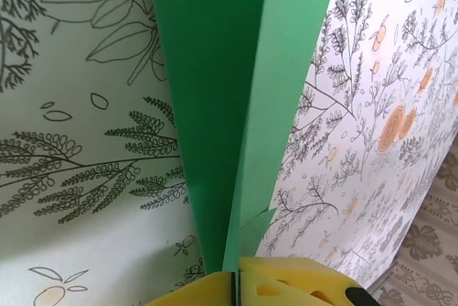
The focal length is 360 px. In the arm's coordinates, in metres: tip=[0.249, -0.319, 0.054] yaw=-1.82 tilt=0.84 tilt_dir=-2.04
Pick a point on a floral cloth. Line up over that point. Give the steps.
Floral cloth: at (44, 169)
Where the gripper would land: (146, 219)
Gap right in the picture ≈ -0.023 m
Gap up in the picture ≈ 0.033 m
Picture right, in the arm's axes = (cos(yaw), sin(yaw)) = (cos(-1.82), sin(-1.82)) = (-0.247, -0.969)
Picture up, in the arm's axes = (-sin(yaw), cos(yaw)) = (0.969, -0.247)
Move = gap right × picture right + gap up × picture up = -0.023 × (-0.247, -0.969) + 0.033 × (0.969, -0.247) = (0.038, 0.014) m
Goal = tip + move = (0.249, -0.319) + (0.038, 0.014) = (0.287, -0.305) m
Distance to move = √(0.038² + 0.014²) = 0.040 m
Already lined up (within 0.02 m)? 0.040 ≥ 0.02, so no
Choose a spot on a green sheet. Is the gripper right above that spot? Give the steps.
Green sheet: at (226, 76)
Where the gripper would land: (146, 219)
Gap right in the picture ≈ 0.031 m
Gap up in the picture ≈ 0.042 m
Picture right, in the arm's axes = (cos(yaw), sin(yaw)) = (cos(-1.82), sin(-1.82)) = (-0.247, -0.969)
Picture up, in the arm's axes = (-sin(yaw), cos(yaw)) = (0.969, -0.247)
Move = gap right × picture right + gap up × picture up = 0.031 × (-0.247, -0.969) + 0.042 × (0.969, -0.247) = (0.033, -0.040) m
Goal = tip + move = (0.249, -0.319) + (0.033, -0.040) = (0.282, -0.359) m
Distance to move = √(0.033² + (-0.040)²) = 0.052 m
Lined up (within 0.02 m)? 0.052 ≥ 0.02, so no
